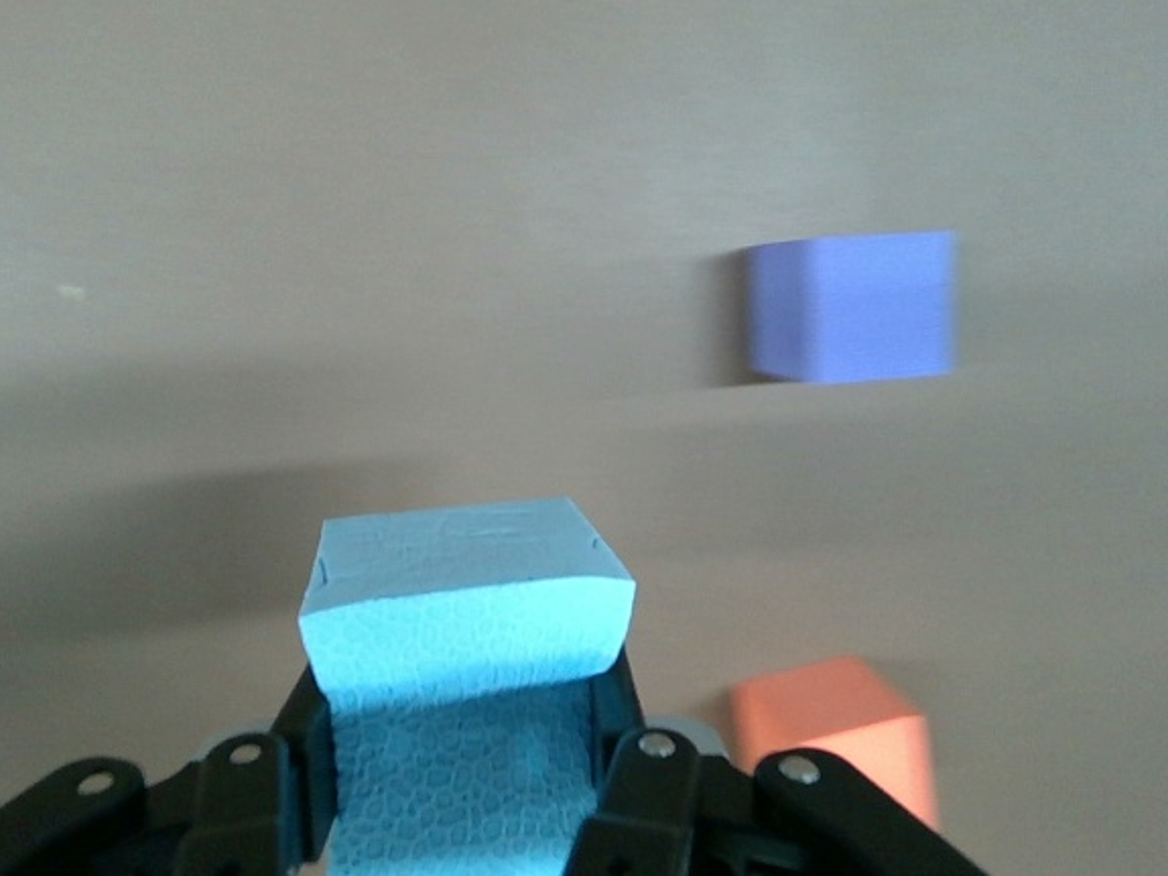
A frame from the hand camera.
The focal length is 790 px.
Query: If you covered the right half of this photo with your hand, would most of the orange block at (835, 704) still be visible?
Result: no
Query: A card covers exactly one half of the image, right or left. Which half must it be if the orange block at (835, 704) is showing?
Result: left
